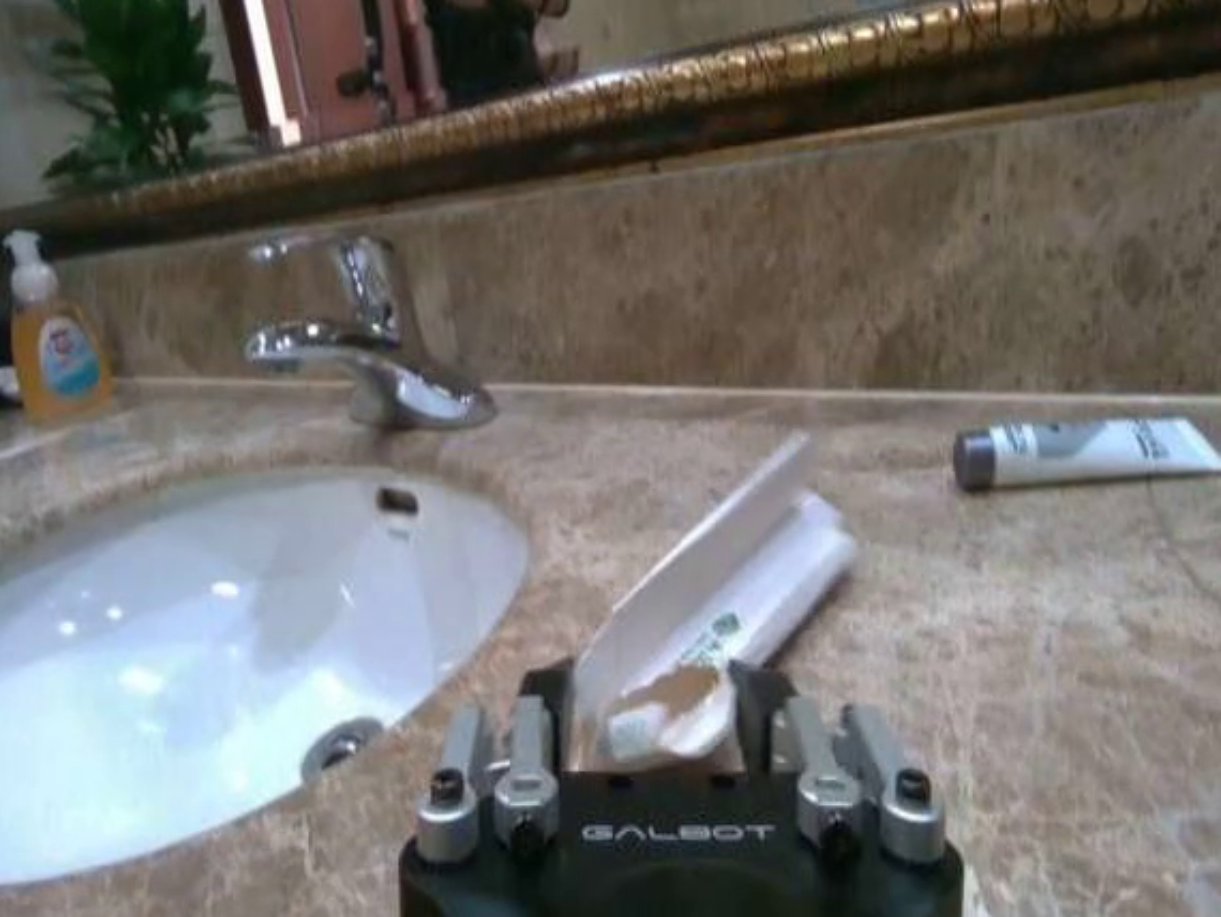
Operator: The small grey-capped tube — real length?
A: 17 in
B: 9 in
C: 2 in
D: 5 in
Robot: D
